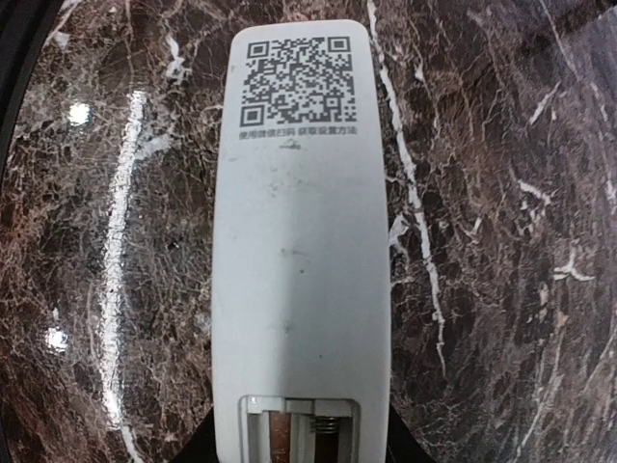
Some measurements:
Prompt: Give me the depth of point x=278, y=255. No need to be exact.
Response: I'd say 6 cm.

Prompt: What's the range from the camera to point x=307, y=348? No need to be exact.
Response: Around 6 cm.

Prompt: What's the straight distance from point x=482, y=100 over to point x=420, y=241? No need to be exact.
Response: Somewhere around 11 cm.

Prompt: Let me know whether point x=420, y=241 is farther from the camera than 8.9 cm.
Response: yep

